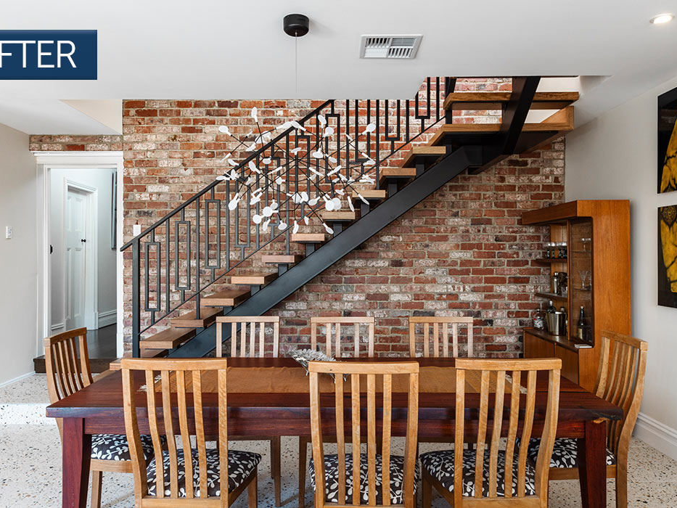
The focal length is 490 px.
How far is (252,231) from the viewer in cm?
492

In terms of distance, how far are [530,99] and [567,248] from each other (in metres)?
1.46

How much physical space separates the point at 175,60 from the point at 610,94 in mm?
3124

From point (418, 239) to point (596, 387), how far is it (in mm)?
2558

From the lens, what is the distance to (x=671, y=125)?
332 cm

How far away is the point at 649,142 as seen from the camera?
358 centimetres

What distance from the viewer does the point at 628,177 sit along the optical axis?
3.82 metres

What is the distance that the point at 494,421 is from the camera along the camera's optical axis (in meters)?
1.85

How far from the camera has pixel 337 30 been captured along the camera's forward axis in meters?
2.63

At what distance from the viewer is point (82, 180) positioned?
6.60 m

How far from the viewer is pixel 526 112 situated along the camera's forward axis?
3577 mm

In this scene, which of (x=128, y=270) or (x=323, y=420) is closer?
(x=323, y=420)

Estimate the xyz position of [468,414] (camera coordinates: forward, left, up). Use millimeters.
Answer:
(2029, -536, -662)

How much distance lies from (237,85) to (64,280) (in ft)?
13.7

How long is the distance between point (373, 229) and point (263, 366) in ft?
6.04

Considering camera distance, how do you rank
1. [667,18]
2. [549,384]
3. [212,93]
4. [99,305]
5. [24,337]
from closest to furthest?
[549,384], [667,18], [212,93], [24,337], [99,305]

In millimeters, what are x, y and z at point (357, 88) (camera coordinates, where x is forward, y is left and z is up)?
(3620, -138, 1223)

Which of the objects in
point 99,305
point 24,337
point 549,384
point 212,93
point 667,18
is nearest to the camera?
point 549,384

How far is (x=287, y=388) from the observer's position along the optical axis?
2262 millimetres

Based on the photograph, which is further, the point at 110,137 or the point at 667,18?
the point at 110,137

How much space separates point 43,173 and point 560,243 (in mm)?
5187

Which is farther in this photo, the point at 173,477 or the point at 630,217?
the point at 630,217

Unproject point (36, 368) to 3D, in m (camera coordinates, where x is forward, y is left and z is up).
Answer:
(4.92, 3.07, -1.16)
